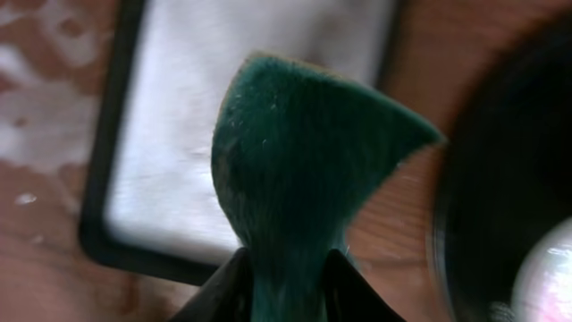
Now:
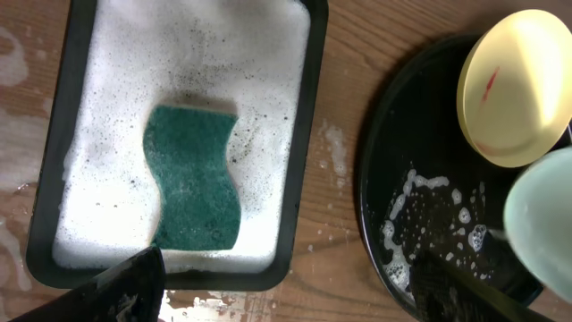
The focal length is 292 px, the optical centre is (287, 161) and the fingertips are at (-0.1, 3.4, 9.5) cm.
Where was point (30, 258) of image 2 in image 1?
[83, 228]
